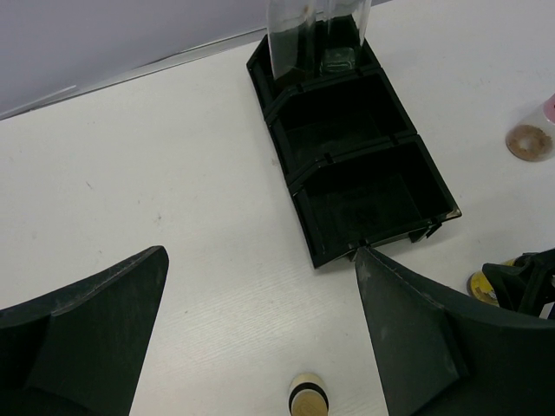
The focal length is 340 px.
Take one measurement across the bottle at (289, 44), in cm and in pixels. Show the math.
Physical size ≈ 5.9 cm
Opposite edges: (270, 44), (314, 44)
Apparent size = 314 - 270 = 44 px
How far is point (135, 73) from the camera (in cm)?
62.0
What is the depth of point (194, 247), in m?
0.477
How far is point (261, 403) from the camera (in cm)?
39.6
